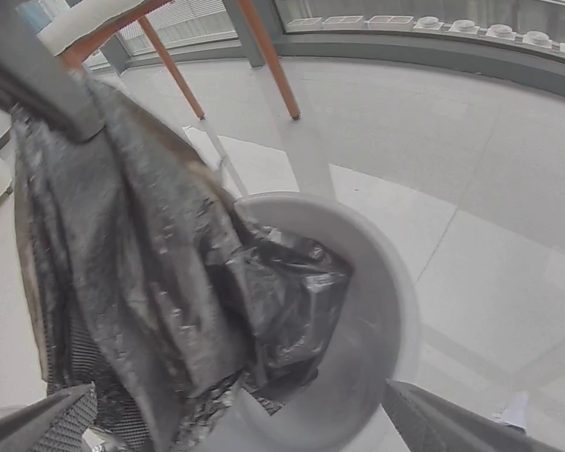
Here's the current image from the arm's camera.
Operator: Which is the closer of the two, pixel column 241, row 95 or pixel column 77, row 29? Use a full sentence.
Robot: Between pixel column 241, row 95 and pixel column 77, row 29, the one that comes first in depth is pixel column 77, row 29.
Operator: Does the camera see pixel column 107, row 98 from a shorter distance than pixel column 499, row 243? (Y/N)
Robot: Y
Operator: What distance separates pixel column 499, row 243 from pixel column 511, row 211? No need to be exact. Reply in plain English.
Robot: Straight-line distance, pixel column 499, row 243 to pixel column 511, row 211: 6 cm.
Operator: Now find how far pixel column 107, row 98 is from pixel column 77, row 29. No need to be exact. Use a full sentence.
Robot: From pixel column 77, row 29 to pixel column 107, row 98 it is 30 cm.
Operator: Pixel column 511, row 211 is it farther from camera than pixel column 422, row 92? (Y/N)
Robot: N
